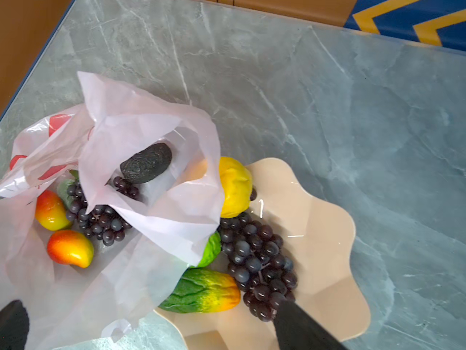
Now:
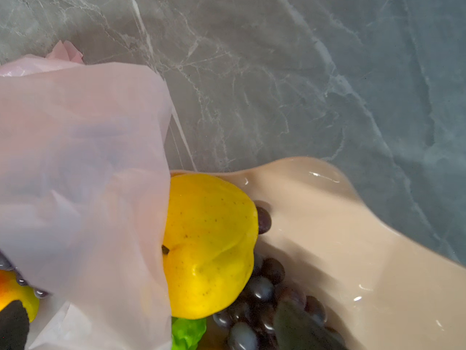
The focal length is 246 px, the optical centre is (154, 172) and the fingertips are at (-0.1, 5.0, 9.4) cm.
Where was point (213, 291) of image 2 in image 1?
[237, 194]
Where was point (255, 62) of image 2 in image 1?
[248, 122]
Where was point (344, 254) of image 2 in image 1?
[291, 214]
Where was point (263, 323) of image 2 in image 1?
[253, 242]
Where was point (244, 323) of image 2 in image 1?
[243, 240]
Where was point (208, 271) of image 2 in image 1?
[236, 184]
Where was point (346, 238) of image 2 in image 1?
[292, 203]
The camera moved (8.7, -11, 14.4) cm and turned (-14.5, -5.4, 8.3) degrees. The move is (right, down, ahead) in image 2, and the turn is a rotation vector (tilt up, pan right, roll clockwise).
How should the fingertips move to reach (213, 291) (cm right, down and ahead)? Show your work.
Same point in image 1: (237, 194)
Lens distortion: small
Corrected for the turn = (237, 194) rotated by (14.5, 5.4, -8.3) degrees = (263, 116)
Disparity in y = 116 - 291 = -175 px
Pixels from centre = 116 - 172 = -56 px
Depth = (focal length · move down - pixels from centre · move ahead) / disparity = (246 · (-11) - (-56) · 14.4) / (-175) = (-2706 - (-806.4)) / (-175) = -1899.6 / (-175) = 10.9 cm
Right of the camera ≈ 2.6 cm
Down from the camera ≈ 4.9 cm
Offset = (right, down, depth) - fingertips = (2.6, 4.9, 10.9) - (-0.1, 5.0, 9.4) = (2.7, -0.1, 1.5) cm
Would the fingertips close on that exact spot? maybe
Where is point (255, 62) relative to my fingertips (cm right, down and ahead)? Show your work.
Same point in image 1: (248, 122)
Lens distortion: small
Corrected for the turn = (248, 122) rotated by (14.5, 5.4, -8.3) degrees = (272, 31)
Disparity in y = 31 - 62 = -31 px
Pixels from centre = 31 - 172 = -141 px
Depth = (focal length · move down - pixels from centre · move ahead) / disparity = (246 · (-11) - (-141) · 14.4) / (-31) = (-2706 - (-2030.4)) / (-31) = -675.6 / (-31) = 21.8 cm
Right of the camera ≈ 9.0 cm
Down from the camera ≈ -9.2 cm
Offset = (right, down, depth) - fingertips = (9.0, -9.2, 21.8) - (-0.1, 5.0, 9.4) = (9.1, -14.2, 12.4) cm
Would the fingertips close on that exact spot? no
